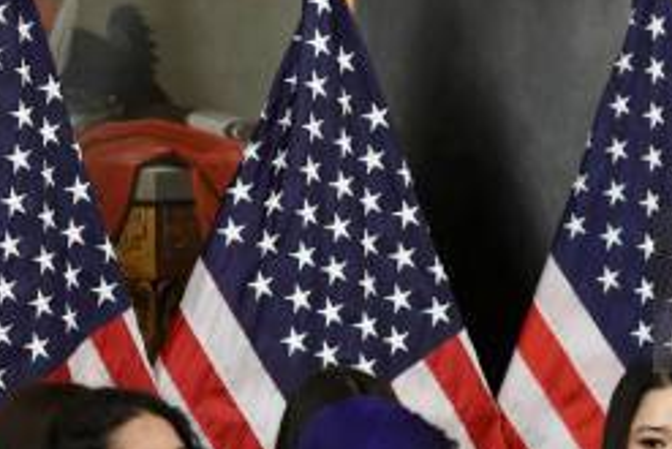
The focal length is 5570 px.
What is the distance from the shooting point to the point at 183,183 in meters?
15.5

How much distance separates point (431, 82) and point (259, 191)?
1287mm

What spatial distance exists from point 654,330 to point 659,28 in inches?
33.7

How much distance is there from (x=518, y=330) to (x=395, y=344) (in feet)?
4.29

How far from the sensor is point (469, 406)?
49.0 feet

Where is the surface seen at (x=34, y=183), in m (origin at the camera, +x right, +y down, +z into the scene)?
(-0.78, -0.11, 14.47)

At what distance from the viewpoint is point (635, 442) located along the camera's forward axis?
12.4 metres

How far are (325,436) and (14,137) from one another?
3.73m

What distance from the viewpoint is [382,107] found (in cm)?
1512

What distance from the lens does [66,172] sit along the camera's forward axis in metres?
14.6

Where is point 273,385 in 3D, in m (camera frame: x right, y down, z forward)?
(-0.16, 0.42, 14.60)

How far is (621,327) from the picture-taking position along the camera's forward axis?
1523 cm

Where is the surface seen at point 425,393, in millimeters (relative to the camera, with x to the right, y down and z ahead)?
(239, 448, 14809)

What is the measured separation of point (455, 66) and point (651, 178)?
92 cm

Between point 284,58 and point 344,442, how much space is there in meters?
4.40

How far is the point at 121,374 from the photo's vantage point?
47.2ft

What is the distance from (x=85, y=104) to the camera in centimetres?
1542

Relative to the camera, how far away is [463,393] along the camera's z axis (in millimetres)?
14931
